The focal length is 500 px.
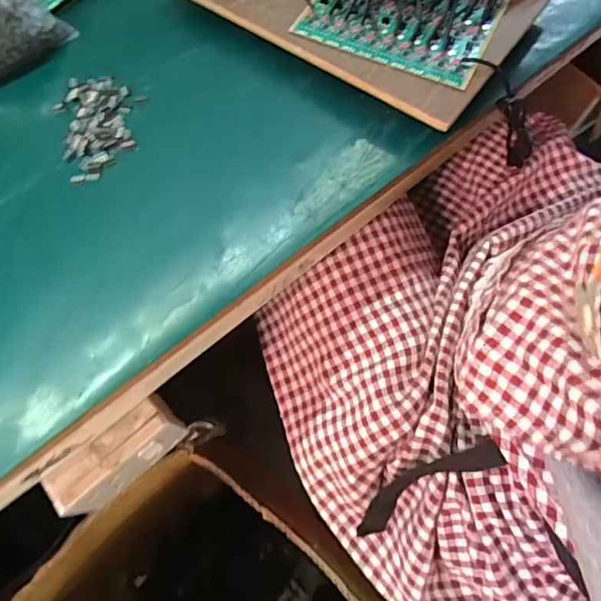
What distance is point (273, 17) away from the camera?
374mm

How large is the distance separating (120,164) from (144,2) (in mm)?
200

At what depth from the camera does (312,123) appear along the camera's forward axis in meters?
0.382

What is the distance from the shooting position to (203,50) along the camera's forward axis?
0.412 metres

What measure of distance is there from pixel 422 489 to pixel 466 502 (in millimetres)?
31

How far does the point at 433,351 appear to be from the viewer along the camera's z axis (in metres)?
0.390

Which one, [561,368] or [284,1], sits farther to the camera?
[284,1]

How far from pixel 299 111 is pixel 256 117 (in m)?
0.035

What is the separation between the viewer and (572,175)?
19.07 inches

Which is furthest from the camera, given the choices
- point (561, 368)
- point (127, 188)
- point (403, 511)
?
point (403, 511)

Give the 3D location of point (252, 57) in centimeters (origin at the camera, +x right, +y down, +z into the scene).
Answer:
(-4.1, -20.7, 39.5)

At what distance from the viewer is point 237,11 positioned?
376 millimetres

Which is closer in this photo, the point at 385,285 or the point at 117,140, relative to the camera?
the point at 117,140

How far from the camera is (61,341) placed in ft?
1.148

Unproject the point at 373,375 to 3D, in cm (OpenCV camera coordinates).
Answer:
(5.5, 5.4, 39.3)

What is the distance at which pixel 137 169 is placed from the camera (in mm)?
369

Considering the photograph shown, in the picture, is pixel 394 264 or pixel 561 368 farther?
pixel 394 264

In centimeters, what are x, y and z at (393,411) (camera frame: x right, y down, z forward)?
(6.7, 7.8, 38.0)

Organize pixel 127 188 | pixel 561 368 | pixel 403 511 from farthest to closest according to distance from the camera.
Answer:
pixel 403 511 → pixel 127 188 → pixel 561 368

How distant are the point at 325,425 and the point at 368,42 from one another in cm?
30.4

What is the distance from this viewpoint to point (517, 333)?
29.0 cm

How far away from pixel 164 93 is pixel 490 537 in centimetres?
41.0

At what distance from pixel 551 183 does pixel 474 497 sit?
302 mm
